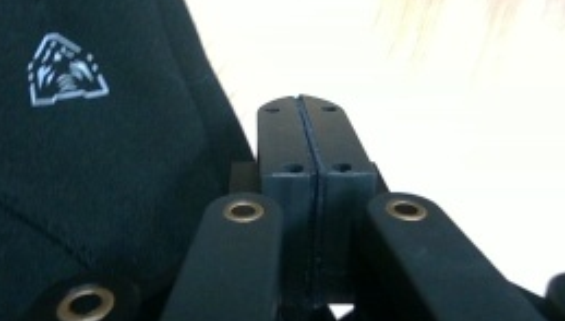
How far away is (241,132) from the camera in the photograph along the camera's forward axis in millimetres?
111

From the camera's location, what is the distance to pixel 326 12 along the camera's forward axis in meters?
0.15

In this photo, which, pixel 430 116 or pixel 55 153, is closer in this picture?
pixel 55 153

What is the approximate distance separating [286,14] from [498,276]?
10.2cm

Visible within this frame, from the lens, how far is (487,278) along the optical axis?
2.44 inches

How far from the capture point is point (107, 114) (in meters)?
0.10

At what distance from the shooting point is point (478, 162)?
15.6 cm

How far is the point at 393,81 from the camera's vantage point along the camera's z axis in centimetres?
15.1

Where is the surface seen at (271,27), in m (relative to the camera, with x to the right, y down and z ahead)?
(-0.003, -0.039, 0.138)

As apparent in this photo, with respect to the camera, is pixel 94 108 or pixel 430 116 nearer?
pixel 94 108

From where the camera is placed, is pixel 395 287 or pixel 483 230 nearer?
pixel 395 287

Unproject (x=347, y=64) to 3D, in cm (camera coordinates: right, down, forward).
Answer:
(2.0, -3.0, 14.5)

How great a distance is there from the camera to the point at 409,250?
2.66 inches

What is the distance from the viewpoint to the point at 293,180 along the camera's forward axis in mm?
84

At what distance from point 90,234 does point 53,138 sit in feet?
0.07

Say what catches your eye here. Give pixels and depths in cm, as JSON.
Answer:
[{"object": "small white logo", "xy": [66, 70], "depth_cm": 10.0}]

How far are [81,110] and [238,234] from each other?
0.167 ft
